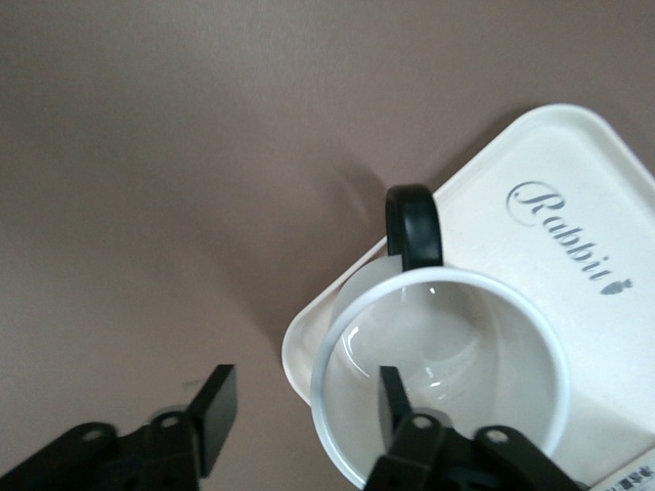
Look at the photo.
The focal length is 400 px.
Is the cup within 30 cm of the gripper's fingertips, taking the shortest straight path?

yep

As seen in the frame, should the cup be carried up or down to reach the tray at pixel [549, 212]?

up

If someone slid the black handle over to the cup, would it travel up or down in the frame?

down

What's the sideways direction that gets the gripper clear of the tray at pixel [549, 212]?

left

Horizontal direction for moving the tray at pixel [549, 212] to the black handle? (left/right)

left

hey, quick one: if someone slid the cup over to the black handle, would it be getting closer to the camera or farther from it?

closer

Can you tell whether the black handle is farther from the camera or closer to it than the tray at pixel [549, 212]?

closer

